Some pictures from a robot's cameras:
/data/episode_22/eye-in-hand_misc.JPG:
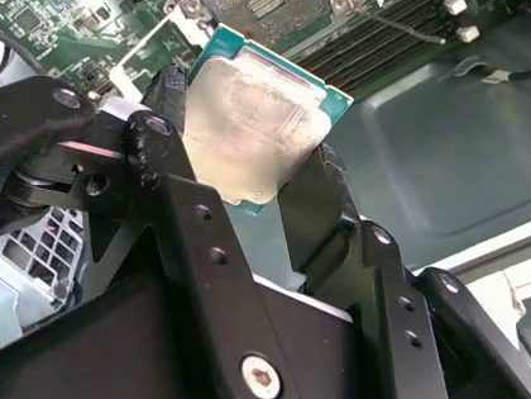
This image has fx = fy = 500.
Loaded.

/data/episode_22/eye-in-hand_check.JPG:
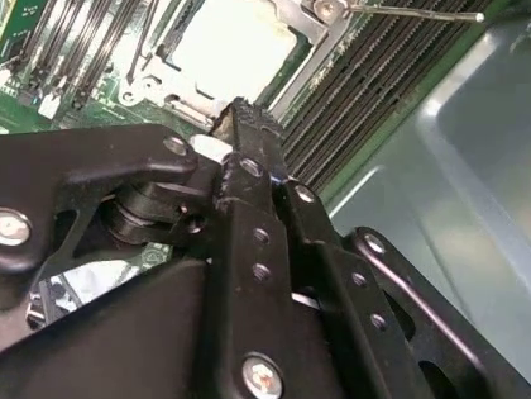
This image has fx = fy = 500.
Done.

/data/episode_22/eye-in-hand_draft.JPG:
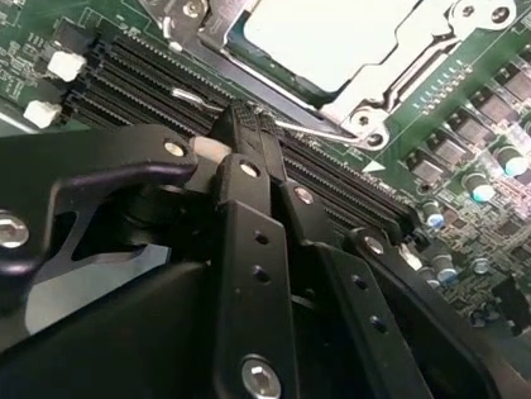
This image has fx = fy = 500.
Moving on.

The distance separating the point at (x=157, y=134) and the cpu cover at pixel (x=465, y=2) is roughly 0.103 meters.
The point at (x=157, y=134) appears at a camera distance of 0.109 meters.
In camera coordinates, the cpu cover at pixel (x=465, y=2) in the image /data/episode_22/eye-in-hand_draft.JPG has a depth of 0.151 meters.
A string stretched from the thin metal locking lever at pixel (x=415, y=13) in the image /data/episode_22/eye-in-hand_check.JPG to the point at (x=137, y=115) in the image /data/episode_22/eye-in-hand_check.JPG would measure 0.131 meters.
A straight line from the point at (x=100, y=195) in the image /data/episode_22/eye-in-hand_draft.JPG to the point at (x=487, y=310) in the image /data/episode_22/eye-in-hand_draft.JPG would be 0.209 meters long.
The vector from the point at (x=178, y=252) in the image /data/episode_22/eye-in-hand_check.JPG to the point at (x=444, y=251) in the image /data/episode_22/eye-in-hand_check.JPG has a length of 0.122 meters.
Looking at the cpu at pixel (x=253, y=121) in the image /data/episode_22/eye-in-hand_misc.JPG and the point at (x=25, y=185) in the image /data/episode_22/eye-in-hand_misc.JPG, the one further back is the cpu at pixel (x=253, y=121) in the image /data/episode_22/eye-in-hand_misc.JPG.
